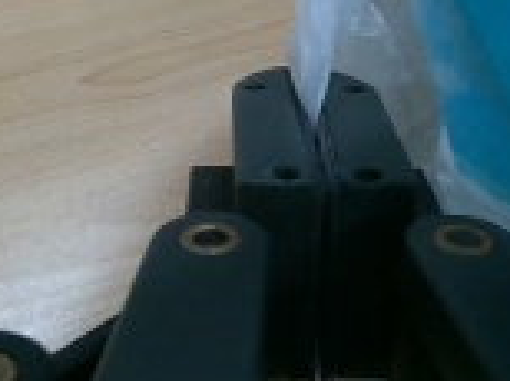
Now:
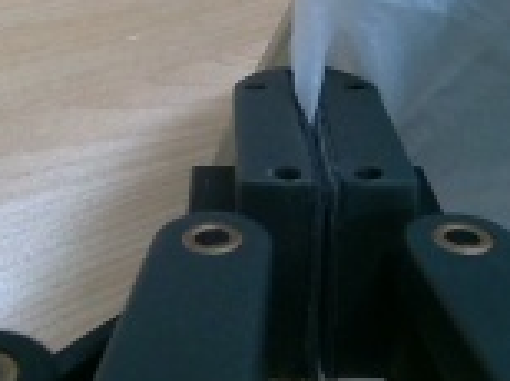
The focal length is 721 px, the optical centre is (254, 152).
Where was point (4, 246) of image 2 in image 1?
hidden
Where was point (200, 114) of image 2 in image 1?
hidden
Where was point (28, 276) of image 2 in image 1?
out of view
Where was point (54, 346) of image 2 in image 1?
out of view
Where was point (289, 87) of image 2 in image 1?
on the gripper
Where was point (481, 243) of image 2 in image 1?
on the gripper
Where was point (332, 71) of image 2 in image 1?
on the gripper
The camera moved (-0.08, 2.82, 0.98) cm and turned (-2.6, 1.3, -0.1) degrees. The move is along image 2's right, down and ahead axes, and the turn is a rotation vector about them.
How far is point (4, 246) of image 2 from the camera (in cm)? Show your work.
Same point in image 1: hidden, so can't triangulate
Depth ≈ 20.7 cm
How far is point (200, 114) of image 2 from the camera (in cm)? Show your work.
Same point in image 1: hidden, so can't triangulate
Depth ≈ 25.8 cm
